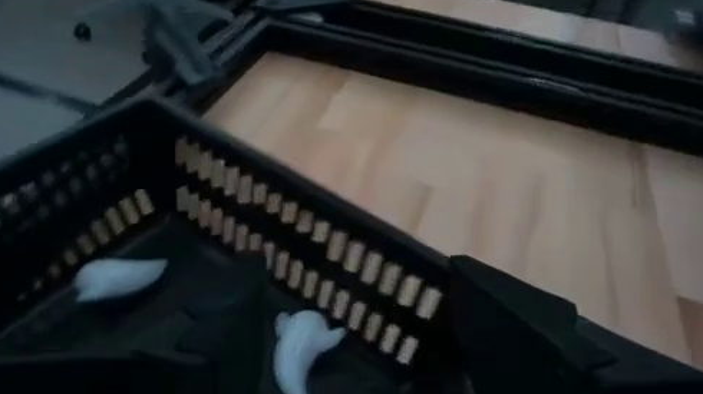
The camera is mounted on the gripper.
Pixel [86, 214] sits 17.5 cm from the camera.
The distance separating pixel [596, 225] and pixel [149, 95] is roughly 21.1 cm.
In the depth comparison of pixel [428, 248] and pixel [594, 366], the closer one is pixel [594, 366].
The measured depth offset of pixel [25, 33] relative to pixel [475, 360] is 188.1 cm.
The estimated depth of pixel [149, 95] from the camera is 18.0 cm.
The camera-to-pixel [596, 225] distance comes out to 22.8 cm.
